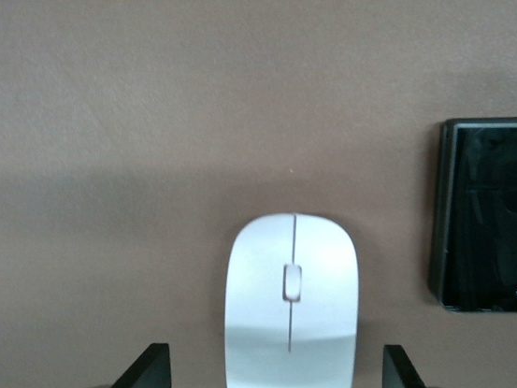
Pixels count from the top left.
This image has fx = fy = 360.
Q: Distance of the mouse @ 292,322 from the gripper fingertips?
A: My estimate: 2.9 centimeters.
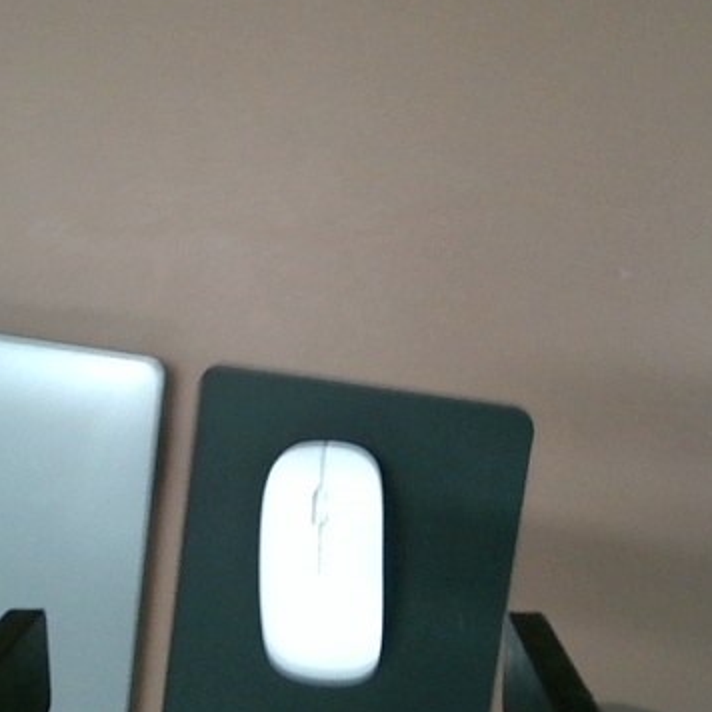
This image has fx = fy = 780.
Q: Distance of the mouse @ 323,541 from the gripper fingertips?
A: My estimate: 19.4 centimeters.
